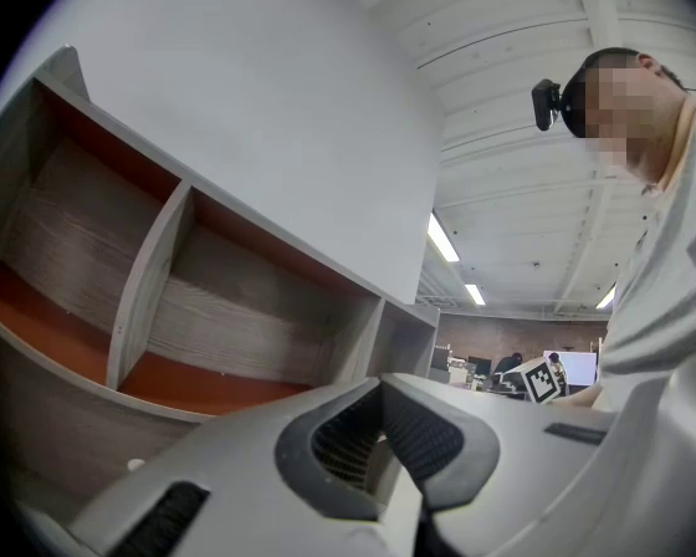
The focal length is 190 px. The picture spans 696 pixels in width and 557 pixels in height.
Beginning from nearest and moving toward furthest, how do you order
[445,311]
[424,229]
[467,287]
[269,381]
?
1. [269,381]
2. [424,229]
3. [467,287]
4. [445,311]

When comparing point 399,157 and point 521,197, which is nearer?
point 399,157

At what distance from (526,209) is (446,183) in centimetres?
96.0

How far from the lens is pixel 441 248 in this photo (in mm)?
2071

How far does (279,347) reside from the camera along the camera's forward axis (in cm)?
32.3

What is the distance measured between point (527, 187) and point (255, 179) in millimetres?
2221

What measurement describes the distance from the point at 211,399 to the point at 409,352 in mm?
463

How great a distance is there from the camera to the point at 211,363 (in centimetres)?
24.8

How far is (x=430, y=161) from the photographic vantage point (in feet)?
2.608

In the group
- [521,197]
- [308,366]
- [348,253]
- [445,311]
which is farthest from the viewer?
[445,311]

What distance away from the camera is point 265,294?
31.5cm

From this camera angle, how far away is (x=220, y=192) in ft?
0.533

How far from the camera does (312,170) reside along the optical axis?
383 mm

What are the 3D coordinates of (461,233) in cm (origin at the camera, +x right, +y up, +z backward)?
(156.5, 65.0, -230.1)

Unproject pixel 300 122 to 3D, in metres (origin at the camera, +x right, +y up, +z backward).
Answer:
(-0.115, 0.354, -0.357)

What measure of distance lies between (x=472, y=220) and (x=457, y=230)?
0.960 ft

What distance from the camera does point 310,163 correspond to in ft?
1.241

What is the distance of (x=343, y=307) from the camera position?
37.5cm

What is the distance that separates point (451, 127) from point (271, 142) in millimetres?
1584

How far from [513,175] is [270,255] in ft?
6.935

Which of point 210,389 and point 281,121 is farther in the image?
point 281,121

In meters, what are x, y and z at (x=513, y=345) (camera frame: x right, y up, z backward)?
(4.226, -1.691, -3.580)

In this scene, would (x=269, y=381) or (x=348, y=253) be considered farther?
(x=348, y=253)
